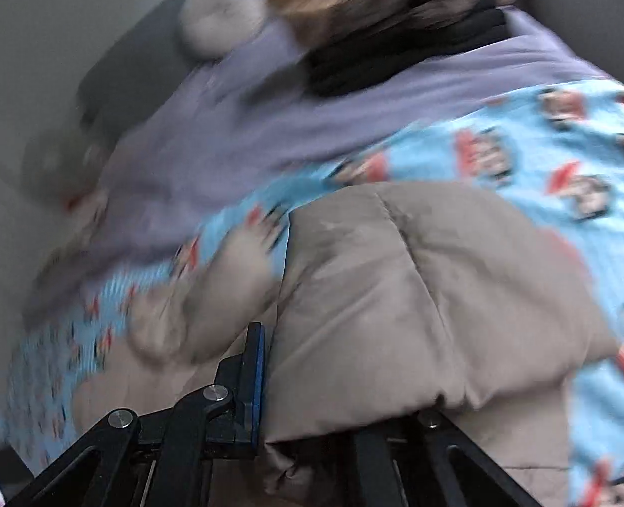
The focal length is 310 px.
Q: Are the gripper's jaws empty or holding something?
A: Holding some fabric
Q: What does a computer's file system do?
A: It organises how files are stored, named and found on a storage drive.
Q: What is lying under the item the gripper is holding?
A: A light blue fabric with a repeating printed pattern is under it.
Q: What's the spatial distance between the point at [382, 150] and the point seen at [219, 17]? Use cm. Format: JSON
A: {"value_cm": 115}
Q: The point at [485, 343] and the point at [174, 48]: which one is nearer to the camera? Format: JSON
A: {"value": "point at [485, 343]"}
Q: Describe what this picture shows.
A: A black gripper holds a padded grey-brown fabric item over a blue patterned cloth, with a purple-grey cloth and a dark folded pile behind it.
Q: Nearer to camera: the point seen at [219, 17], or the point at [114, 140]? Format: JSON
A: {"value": "point seen at [219, 17]"}
